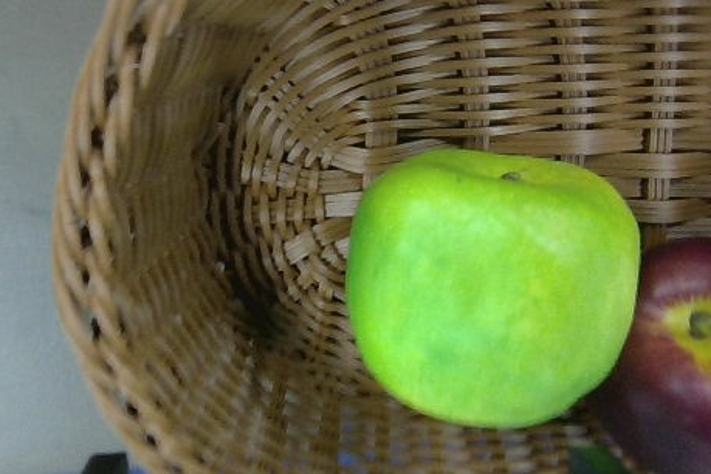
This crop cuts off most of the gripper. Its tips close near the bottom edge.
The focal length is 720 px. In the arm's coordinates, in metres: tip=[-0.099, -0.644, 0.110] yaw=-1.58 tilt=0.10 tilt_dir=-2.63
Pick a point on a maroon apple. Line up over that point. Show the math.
Maroon apple: at (688, 400)
Spot straight below the gripper: (311, 313)
Error right in the image ≈ 0.101 m
Error up in the image ≈ -0.008 m
Image right, in the arm's axes = (cos(yaw), sin(yaw)) = (cos(-1.58), sin(-1.58)) = (-0.009, -1.000)
Image up, in the arm's axes = (-sin(yaw), cos(yaw)) = (1.000, -0.009)
Move = error right × image right + error up × image up = 0.101 × (-0.009, -1.000) + (-0.008) × (1.000, -0.009) = (-0.009, -0.101) m
New position = tip + move = (-0.099, -0.644) + (-0.009, -0.101) = (-0.108, -0.745) m
Distance to move = √((-0.009)² + (-0.101)²) = 0.101 m
Lined up before moving (within 0.02 m)? 0.101 ≥ 0.02, so no
